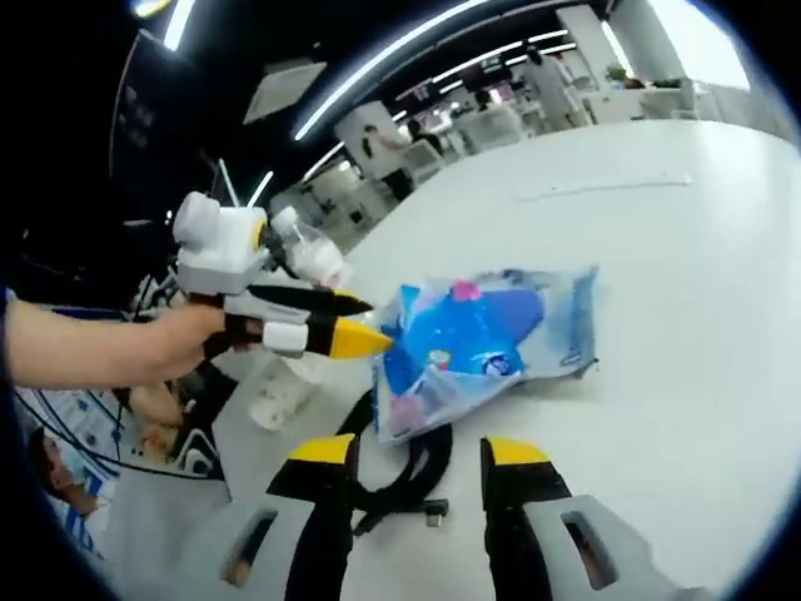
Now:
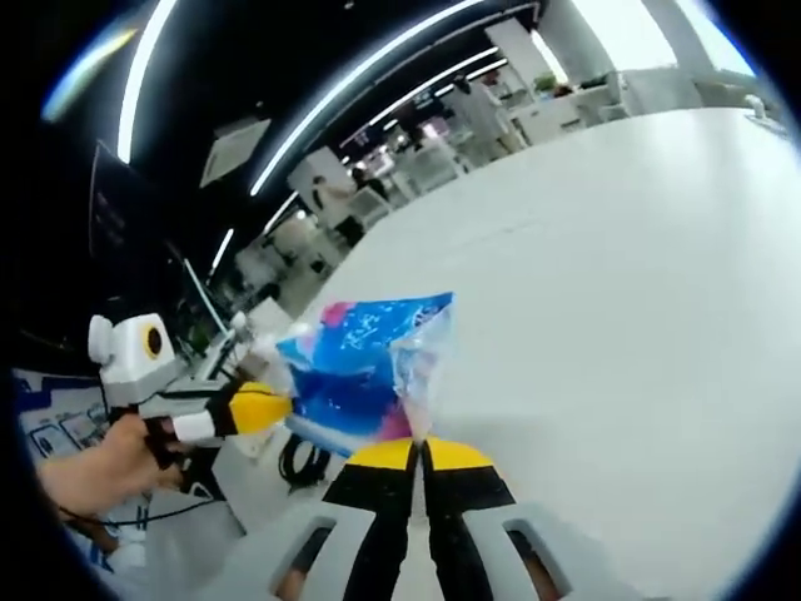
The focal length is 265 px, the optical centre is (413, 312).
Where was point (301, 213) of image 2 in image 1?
[344, 164]
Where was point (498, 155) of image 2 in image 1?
[566, 128]
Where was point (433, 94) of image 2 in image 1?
[502, 61]
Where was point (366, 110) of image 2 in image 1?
[424, 70]
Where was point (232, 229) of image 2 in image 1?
[271, 172]
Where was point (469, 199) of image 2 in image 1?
[578, 149]
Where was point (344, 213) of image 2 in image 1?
[395, 164]
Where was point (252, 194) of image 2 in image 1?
[296, 139]
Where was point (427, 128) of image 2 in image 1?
[493, 92]
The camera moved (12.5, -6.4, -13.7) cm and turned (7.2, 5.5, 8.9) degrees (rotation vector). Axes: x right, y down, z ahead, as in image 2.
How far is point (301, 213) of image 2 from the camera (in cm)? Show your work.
Same point in image 1: (344, 164)
Lens distortion: too large to triangulate
Depth ≈ 444.8 cm
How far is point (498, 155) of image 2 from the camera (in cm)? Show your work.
Same point in image 1: (566, 128)
Lens distortion: too large to triangulate
Depth ≈ 233.5 cm
